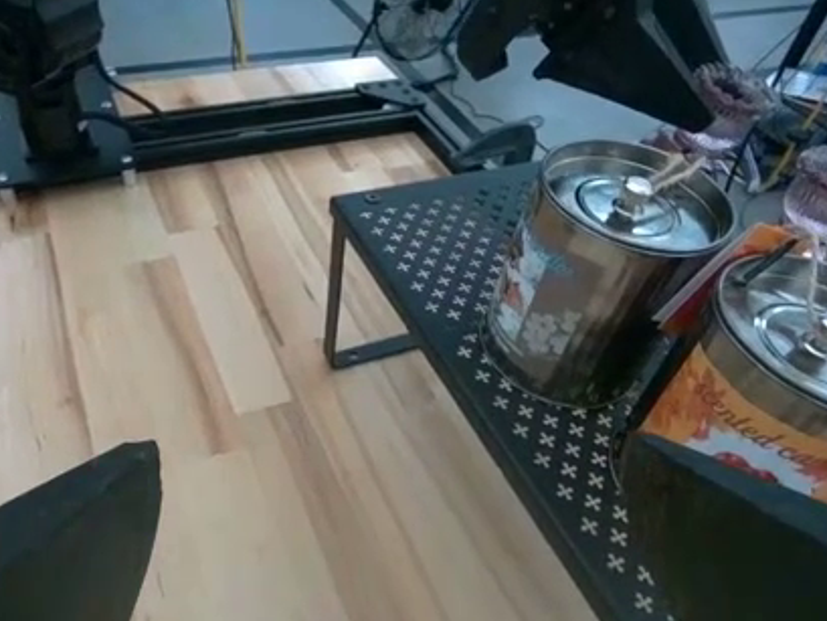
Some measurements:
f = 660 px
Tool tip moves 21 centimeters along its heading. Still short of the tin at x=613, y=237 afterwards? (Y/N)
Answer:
N
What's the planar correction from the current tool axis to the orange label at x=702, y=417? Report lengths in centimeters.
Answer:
right by 11.1 centimeters and down by 4.2 centimeters
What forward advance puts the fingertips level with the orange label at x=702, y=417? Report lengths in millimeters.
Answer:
100 millimeters
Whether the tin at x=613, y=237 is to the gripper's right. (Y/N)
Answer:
Y
